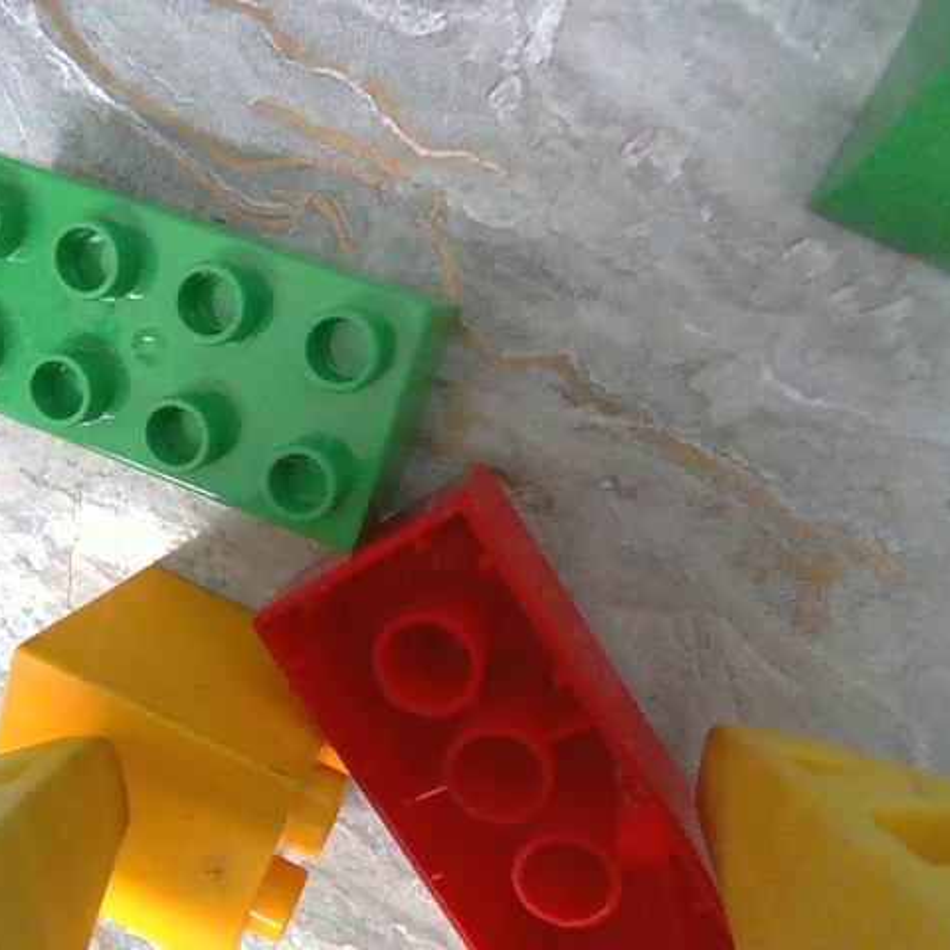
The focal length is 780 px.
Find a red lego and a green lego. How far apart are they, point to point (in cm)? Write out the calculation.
Red lego: pixel (442, 654), depth ~ 9.7 cm
Green lego: pixel (252, 375), depth ~ 9.2 cm
Offset in the image plane ~ 4.1 cm
Depth offset = 9.7 - 9.2 = 0.5 cm
Straight-line distance = sqrt(offset in the image plane**2 + depth offset**2) = sqrt(4.1**2 + 0.5**2) = 4.1 cm
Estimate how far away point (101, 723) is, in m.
0.094
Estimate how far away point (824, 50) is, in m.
0.088
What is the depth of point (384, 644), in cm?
9.1
